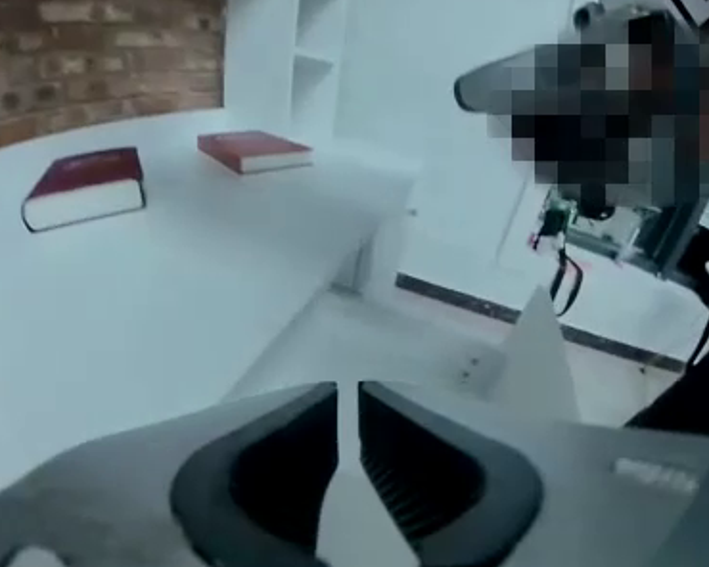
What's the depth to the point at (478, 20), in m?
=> 0.747 m
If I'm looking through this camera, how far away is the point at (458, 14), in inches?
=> 29.7 in
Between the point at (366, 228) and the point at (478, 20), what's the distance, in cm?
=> 105.2 cm
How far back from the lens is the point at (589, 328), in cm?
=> 134.5 cm
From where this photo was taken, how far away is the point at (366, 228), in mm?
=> 359 mm
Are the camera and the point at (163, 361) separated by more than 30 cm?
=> nope
